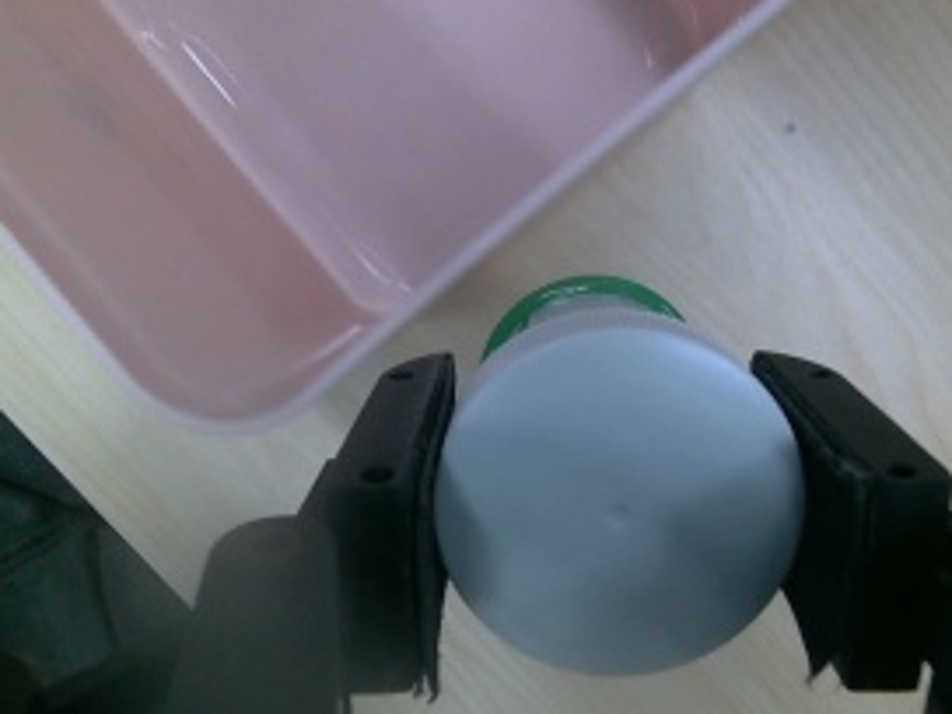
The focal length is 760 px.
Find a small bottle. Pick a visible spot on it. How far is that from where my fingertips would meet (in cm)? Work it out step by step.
Where the fingertips would meet: at (594, 411), depth: about 11.2 cm
Small bottle: at (621, 477), depth: about 8.1 cm
Ahead = object depth - fingertip depth = 8.1 - 11.2 = -3.1 cm
Right of the fingertips: about 0.0 cm
Down from the fingertips: about 0.5 cm
Distance = sqrt(ahead^2 + right^2 + down^2) = sqrt((-3.1)^2 + 0.0^2 + 0.5^2) = 3.1 cm
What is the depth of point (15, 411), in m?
0.29
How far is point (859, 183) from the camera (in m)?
0.25
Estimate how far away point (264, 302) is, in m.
0.21
